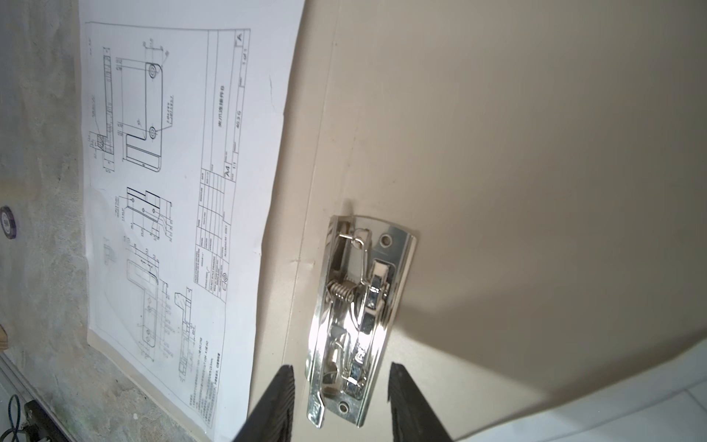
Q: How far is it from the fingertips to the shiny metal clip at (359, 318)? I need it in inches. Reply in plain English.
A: About 1 inch from the shiny metal clip at (359, 318).
